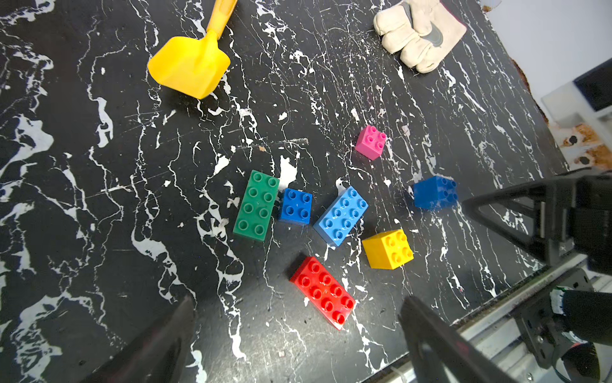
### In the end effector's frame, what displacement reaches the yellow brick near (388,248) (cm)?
10 centimeters to the right; 7 centimeters down; 11 centimeters forward

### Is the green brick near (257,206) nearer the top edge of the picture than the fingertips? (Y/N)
Y

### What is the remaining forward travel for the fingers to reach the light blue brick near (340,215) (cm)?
roughly 14 centimeters

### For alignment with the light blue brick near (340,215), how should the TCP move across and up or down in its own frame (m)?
0.05 meters to the right; 0.05 meters down

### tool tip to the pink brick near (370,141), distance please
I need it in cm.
roughly 24 centimeters

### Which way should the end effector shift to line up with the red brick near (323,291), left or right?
right

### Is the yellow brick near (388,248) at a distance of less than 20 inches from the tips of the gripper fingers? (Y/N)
Y

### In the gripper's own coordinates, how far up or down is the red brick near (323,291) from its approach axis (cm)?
9 centimeters down

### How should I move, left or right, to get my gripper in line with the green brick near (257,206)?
left

